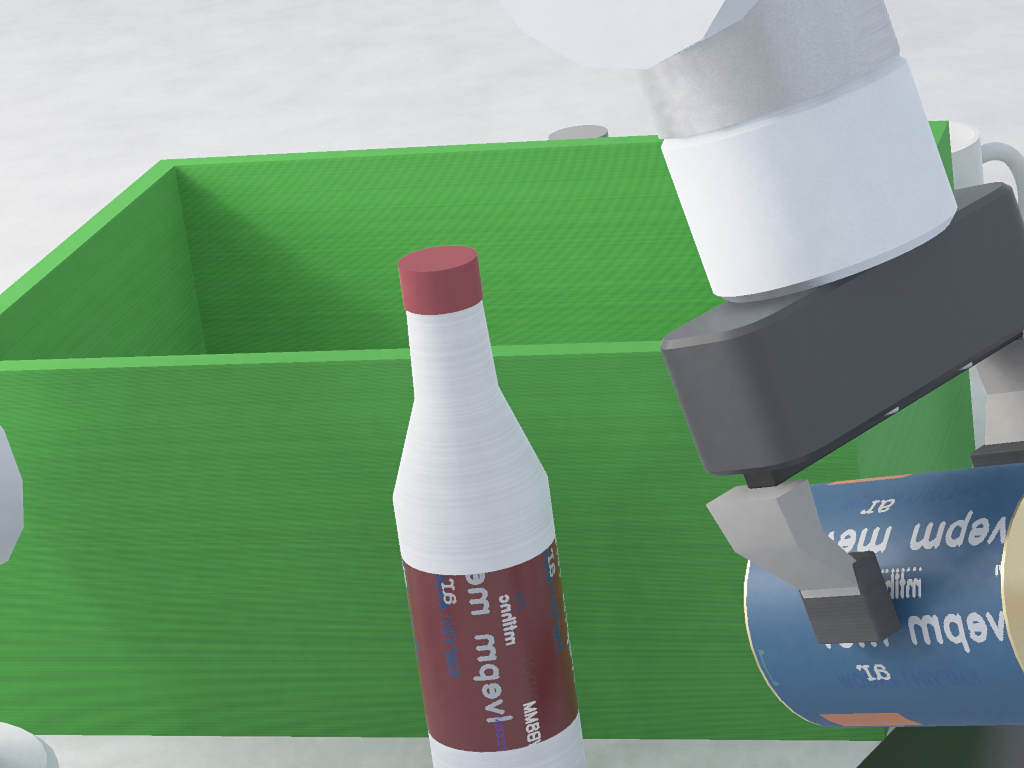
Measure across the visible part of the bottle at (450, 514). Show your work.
Real size ~ 5.9 cm
Opposite edges: (396, 522), (550, 501)
Size in pixels = sqrt((550 - 396)**2 + (522 - 501)**2) = 155 px
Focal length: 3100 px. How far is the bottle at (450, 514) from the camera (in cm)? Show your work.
Depth = focal length * real size / size in pixels = 3100 * 5.9 / 155 = 118.0 cm
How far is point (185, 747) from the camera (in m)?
1.322
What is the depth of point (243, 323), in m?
1.579
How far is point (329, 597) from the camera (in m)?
1.288
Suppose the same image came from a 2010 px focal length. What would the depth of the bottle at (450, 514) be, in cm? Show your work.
Depth = focal length * real size / size in pixels = 2010 * 5.9 / 155 = 76.5 cm
